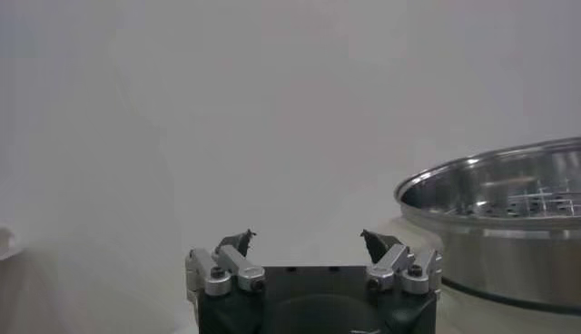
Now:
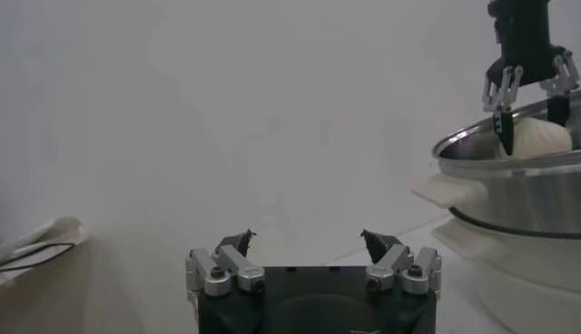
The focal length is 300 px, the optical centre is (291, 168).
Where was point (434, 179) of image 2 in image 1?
[394, 222]
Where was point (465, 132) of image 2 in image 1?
[429, 174]
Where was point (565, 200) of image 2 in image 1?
[517, 265]
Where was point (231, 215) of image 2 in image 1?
[187, 235]
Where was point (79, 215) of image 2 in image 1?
[12, 225]
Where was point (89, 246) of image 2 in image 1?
[20, 260]
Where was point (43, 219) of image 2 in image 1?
out of view
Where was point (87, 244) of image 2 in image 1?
[19, 258]
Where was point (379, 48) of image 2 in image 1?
[353, 77]
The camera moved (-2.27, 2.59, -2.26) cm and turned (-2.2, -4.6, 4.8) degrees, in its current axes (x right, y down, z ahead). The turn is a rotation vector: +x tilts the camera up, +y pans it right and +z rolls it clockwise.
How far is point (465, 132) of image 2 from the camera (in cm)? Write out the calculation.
In image 1: (429, 174)
Lens distortion: small
Corrected for the turn = (429, 174) rotated by (2.2, 4.6, -4.8) degrees = (459, 149)
Parallax in y = 149 - 132 = 17 px
Pixels from centre = 149 - 168 = -19 px
Depth = (focal length × move down - pixels from centre × move ahead) / parallax = (300 × 2.59 - (-19) × (-2.26)) / 17 = (777 - 42.94) / 17 = 734.06 / 17 = 43.2 cm
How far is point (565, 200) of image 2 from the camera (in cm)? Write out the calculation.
In image 1: (517, 265)
Lens distortion: small
Corrected for the turn = (517, 265) rotated by (2.2, 4.6, -4.8) degrees = (562, 237)
Parallax in y = 237 - 200 = 37 px
Pixels from centre = 237 - 168 = 69 px
Depth = (focal length × move down - pixels from centre × move ahead) / parallax = (300 × 2.59 - 69 × (-2.26)) / 37 = (777 - (-155.94)) / 37 = 932.94 / 37 = 25.2 cm
